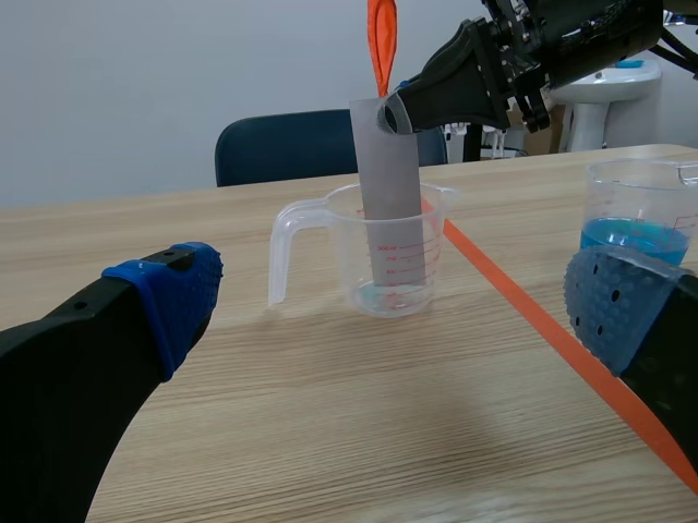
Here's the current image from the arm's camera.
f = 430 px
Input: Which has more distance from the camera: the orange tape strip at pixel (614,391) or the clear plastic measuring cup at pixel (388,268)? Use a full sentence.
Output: When the clear plastic measuring cup at pixel (388,268) and the orange tape strip at pixel (614,391) are compared by camera distance, the farther is the clear plastic measuring cup.
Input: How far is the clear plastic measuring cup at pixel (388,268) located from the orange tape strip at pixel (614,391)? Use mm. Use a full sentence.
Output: Going straight from the clear plastic measuring cup at pixel (388,268) to the orange tape strip at pixel (614,391) covers 160 millimeters.
